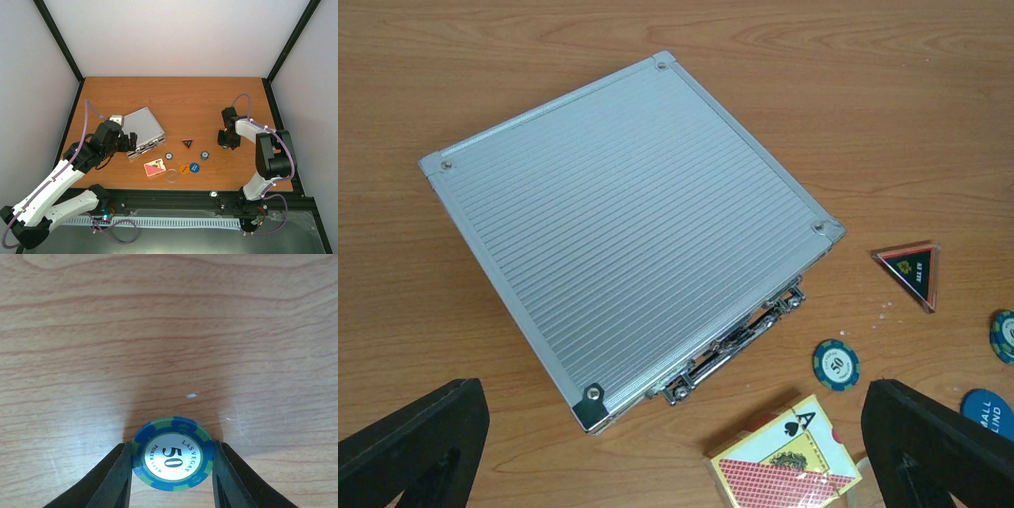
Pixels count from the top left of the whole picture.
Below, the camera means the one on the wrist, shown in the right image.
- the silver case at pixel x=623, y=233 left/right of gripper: left
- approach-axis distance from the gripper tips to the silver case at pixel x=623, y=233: 16.5 centimetres
